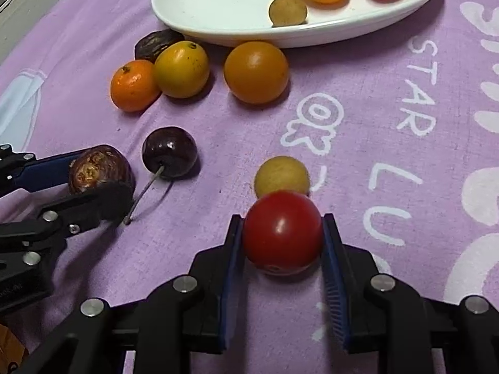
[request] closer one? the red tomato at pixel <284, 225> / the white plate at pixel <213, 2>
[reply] red tomato
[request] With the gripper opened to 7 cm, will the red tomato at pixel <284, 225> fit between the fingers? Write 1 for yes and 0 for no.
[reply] 1
